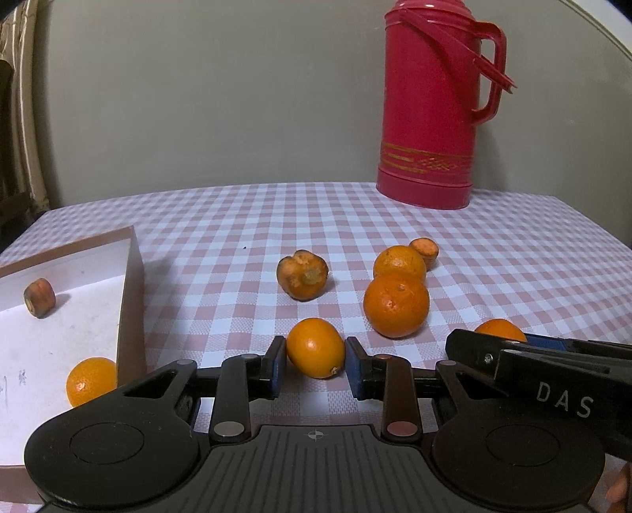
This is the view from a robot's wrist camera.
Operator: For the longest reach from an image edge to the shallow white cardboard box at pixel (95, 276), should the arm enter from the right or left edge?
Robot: right
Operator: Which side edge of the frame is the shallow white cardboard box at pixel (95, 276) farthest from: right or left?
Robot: right
